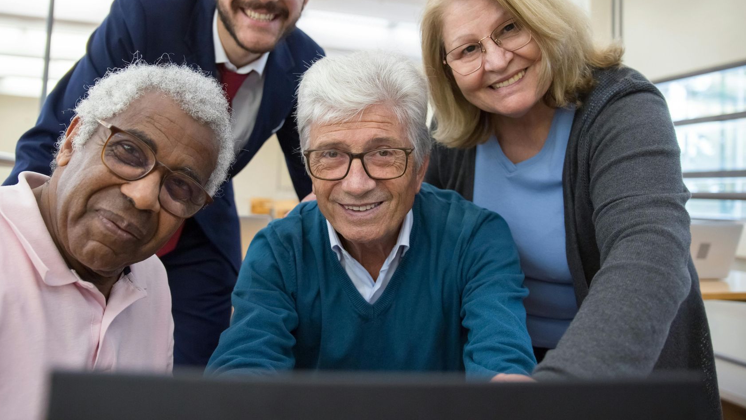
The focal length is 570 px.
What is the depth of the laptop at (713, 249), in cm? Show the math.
Edge pixels: (716, 220), (716, 279)
Real span ≈ 30.3 cm
Span in the image = 279 - 220 = 59 px
Distance = focal length × real span / span in the image = 570 × 30.3 / 59 = 292.7 cm
